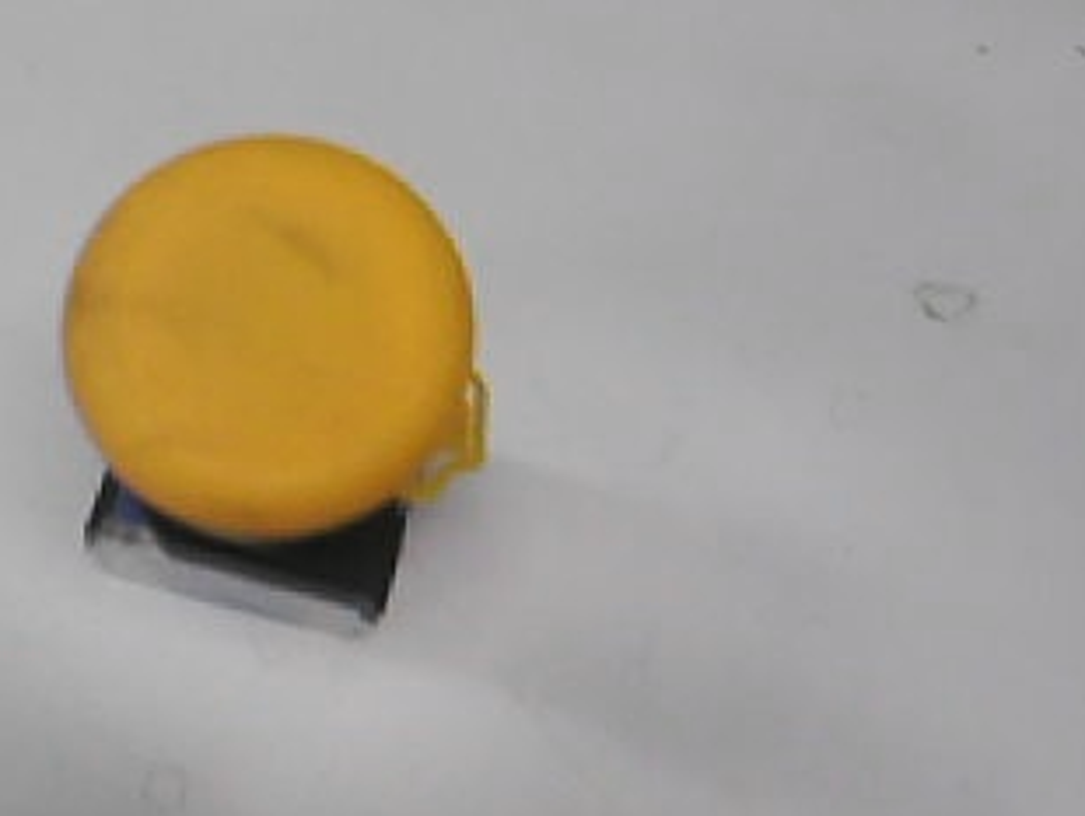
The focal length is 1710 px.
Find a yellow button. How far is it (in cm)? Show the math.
Pixel: (274, 383)
Edges: (79, 401), (464, 273)
Size in the image = √((464 − 79)² + (401 − 273)²) = 406 px
Real size ≈ 3.7 cm
Distance = focal length × real size ÷ size in the image = 1710 × 3.7 ÷ 406 = 15.6 cm
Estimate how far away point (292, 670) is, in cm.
21.8
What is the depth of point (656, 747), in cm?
22.1
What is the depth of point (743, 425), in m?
0.240
